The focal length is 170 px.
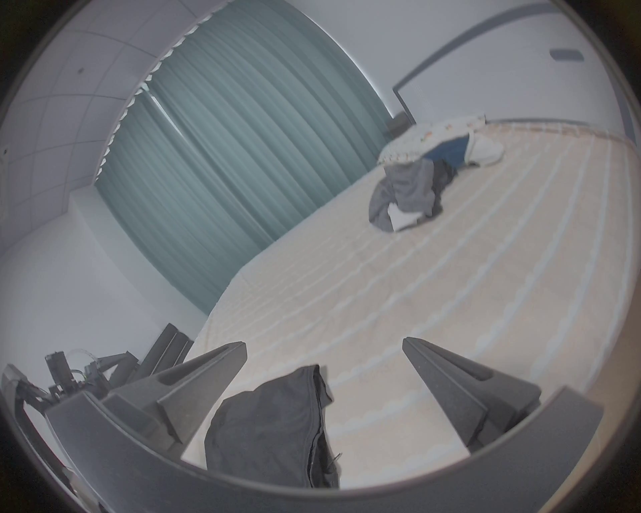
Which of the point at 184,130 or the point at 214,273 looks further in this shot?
the point at 214,273

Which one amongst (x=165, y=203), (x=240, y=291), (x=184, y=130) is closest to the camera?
(x=240, y=291)

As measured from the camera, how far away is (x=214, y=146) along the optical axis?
131.5cm

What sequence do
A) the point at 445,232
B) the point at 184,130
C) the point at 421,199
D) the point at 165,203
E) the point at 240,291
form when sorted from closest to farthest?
the point at 445,232
the point at 421,199
the point at 240,291
the point at 184,130
the point at 165,203

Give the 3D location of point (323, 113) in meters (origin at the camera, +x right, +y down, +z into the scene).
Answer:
(0.026, -1.267, 1.254)

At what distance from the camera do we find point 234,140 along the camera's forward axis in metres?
1.31

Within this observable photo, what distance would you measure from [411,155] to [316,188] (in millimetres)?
947

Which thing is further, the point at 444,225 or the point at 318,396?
the point at 444,225

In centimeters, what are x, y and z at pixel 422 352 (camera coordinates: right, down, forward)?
(4.9, 4.5, 6.9)

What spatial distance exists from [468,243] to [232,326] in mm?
828

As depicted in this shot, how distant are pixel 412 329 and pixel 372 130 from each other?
69.39 inches

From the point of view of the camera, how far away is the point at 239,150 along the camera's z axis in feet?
4.46

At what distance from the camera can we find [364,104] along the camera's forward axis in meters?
1.24

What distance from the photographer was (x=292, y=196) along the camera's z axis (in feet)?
5.24

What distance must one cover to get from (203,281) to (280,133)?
1.95 metres

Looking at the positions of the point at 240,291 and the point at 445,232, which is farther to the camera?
the point at 240,291

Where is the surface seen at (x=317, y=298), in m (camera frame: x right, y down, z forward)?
(-0.006, 0.110, 0.455)

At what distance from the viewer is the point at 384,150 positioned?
3.634 ft

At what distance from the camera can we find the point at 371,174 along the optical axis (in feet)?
3.79

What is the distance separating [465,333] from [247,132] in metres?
1.86

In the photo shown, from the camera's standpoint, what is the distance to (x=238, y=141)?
132.1 centimetres

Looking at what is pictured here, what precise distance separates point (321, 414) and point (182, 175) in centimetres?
215.6

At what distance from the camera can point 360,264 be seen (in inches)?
17.62
